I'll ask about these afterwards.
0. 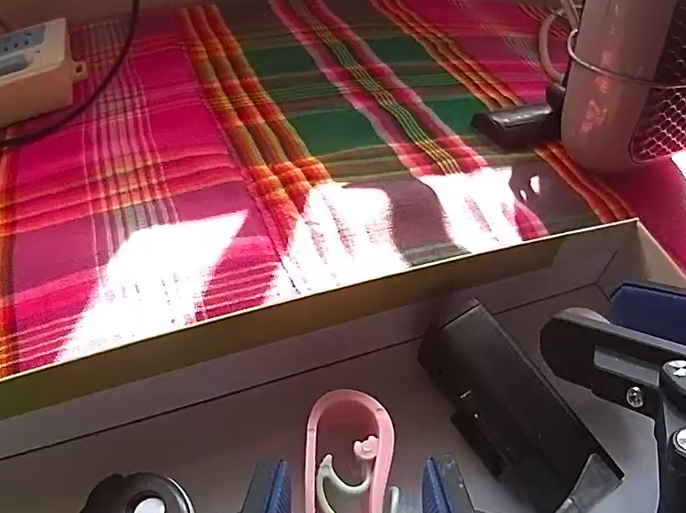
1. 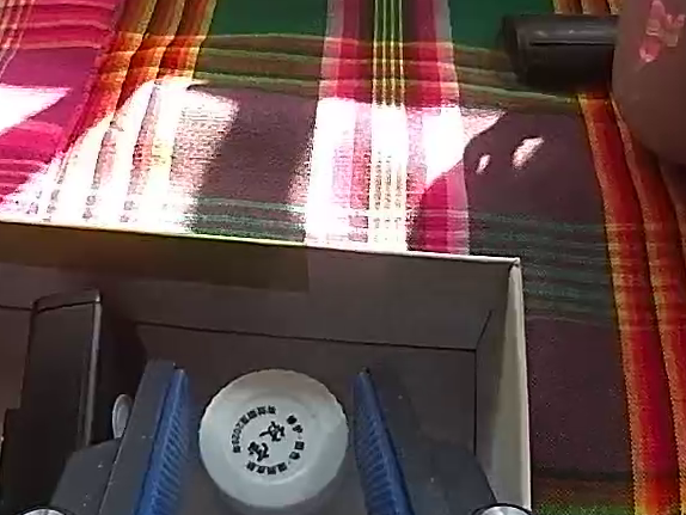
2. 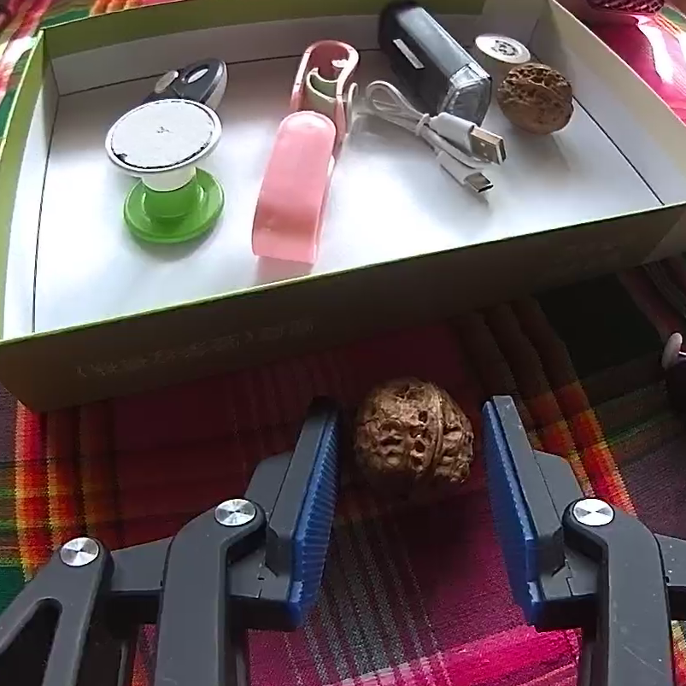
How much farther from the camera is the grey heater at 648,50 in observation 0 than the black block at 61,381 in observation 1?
0.058 meters
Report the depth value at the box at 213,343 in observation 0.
0.132 meters
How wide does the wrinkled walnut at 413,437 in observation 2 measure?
0.027 meters
